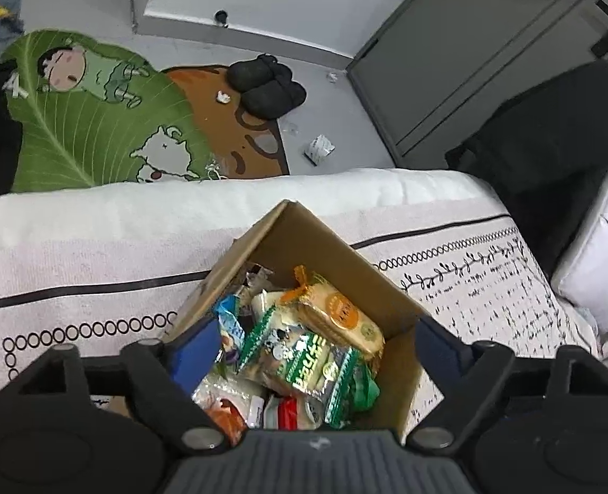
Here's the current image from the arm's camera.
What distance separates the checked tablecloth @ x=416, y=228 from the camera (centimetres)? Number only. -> checked tablecloth not found
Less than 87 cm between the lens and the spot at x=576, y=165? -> yes
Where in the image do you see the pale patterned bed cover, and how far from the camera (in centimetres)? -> x=58, y=299, 23.3 cm
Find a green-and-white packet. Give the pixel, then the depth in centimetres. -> x=311, y=365, 25.2 cm
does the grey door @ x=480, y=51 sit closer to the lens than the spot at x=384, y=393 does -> no
